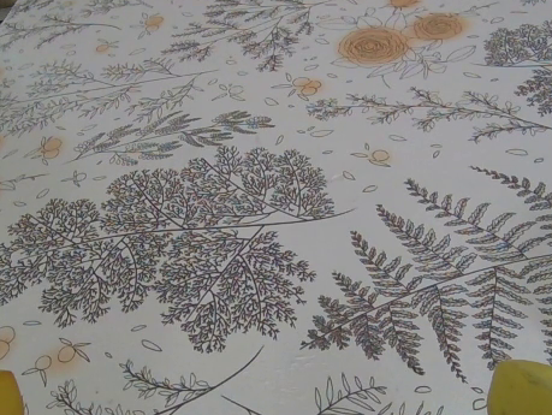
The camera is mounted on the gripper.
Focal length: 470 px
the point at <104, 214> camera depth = 21.7 cm
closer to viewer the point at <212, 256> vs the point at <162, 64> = The point at <212, 256>
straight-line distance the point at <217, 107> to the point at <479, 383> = 18.4 cm
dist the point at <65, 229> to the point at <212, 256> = 7.5 cm
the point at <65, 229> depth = 21.4 cm
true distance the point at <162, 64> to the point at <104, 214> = 12.4 cm
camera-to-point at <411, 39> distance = 28.3 cm
